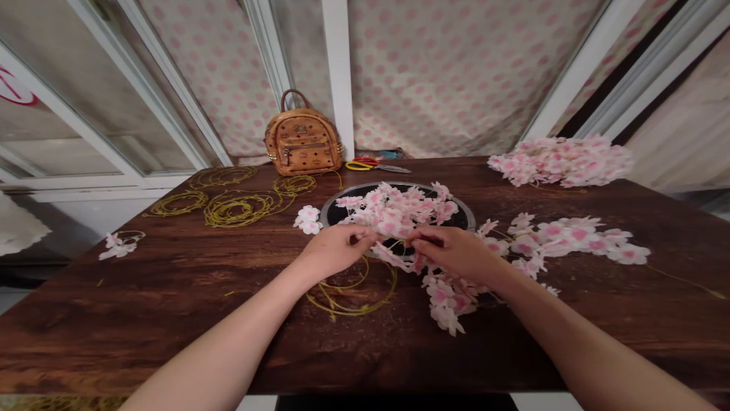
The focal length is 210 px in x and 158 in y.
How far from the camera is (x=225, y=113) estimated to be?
25.54 inches

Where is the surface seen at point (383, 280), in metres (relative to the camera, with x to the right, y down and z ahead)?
(0.026, 0.151, 0.317)

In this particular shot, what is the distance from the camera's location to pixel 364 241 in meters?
0.294

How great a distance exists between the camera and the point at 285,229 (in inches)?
16.43

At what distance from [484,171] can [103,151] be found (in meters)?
1.191

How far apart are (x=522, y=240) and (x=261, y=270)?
1.395 ft

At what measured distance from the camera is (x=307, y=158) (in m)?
0.575

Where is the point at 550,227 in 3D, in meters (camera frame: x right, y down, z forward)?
(0.301, 0.051, 0.376)

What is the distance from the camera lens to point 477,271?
22.8 cm

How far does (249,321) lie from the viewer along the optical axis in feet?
0.630

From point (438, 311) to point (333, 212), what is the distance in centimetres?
30.3

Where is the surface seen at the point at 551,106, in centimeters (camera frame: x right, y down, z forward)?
(53.5, -37.9, 69.5)

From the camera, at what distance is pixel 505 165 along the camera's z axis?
55.4 centimetres

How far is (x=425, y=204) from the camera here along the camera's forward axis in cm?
40.7

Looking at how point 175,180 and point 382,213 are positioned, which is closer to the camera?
point 382,213

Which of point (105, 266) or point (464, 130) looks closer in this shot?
point (105, 266)

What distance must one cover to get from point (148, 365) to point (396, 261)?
0.333 m

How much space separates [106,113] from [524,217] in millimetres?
1193

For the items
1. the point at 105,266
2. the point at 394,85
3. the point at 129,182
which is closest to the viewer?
the point at 105,266

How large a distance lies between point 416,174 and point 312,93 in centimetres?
43.5

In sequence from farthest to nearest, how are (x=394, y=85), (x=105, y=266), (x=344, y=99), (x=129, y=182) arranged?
(x=129, y=182) → (x=394, y=85) → (x=344, y=99) → (x=105, y=266)

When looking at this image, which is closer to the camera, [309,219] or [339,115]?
[309,219]

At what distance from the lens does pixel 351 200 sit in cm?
44.2
